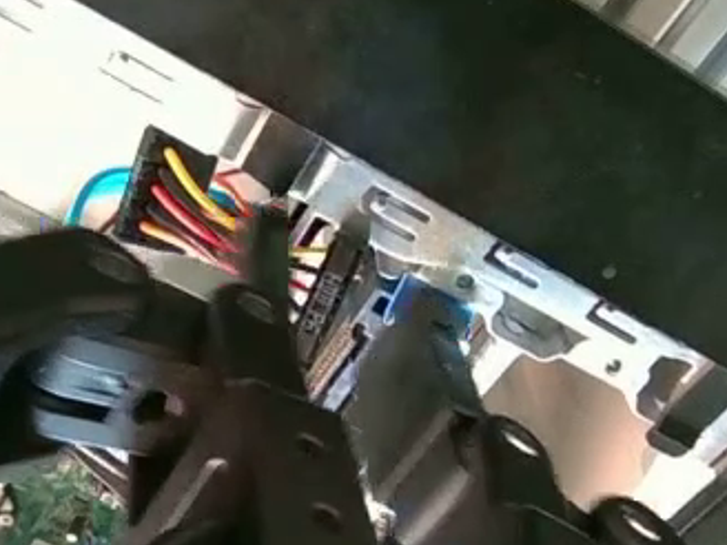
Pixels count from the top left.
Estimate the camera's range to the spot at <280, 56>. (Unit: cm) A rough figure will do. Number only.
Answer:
13
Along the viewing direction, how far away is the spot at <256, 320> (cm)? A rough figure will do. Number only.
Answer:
12
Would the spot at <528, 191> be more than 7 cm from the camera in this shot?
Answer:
yes
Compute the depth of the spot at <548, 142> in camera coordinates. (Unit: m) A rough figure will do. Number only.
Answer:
0.14
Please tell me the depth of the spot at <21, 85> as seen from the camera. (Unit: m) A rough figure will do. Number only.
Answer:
0.30
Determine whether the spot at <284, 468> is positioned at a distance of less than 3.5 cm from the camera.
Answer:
no
